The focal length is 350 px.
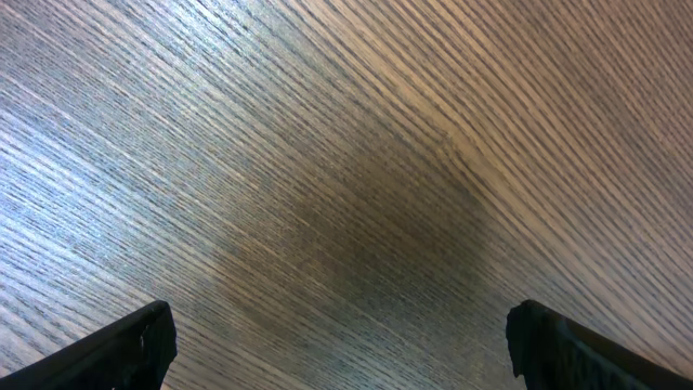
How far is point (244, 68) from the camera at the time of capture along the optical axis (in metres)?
0.104

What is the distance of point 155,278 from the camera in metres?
0.114

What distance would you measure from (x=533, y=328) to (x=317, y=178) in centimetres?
7.3

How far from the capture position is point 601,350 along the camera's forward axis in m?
0.066

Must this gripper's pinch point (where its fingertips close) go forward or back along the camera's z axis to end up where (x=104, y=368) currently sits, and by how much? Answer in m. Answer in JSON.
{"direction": "back", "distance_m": 0.026}

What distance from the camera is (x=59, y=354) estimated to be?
0.210 ft

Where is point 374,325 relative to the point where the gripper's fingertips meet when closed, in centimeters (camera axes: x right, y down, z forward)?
(1.0, 1.3, 3.0)

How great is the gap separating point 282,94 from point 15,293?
105 mm

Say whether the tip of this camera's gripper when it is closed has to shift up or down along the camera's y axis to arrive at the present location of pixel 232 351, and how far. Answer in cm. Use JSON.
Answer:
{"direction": "down", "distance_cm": 2.0}

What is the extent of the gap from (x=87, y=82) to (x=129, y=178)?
2.9 cm

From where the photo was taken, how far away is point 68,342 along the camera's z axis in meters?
0.115

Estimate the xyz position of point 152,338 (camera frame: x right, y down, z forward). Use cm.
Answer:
(-4.8, 3.5, 8.5)

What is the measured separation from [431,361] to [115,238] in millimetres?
117

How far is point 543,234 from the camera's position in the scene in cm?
12.6

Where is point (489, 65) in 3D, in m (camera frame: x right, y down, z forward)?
(0.046, -0.042, 0.113)

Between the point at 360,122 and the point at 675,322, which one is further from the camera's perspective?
the point at 675,322

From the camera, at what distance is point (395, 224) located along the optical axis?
0.390 ft

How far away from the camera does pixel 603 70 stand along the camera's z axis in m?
0.118

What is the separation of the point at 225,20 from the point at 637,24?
133 millimetres

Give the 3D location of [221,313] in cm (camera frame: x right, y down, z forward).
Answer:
(-4.3, 4.0, 11.8)

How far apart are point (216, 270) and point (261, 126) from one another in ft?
0.162

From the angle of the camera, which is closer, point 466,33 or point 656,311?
point 466,33

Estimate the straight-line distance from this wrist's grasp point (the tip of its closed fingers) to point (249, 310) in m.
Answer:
0.041

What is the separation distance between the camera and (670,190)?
0.129 meters

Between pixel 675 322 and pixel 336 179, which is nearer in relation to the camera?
pixel 336 179
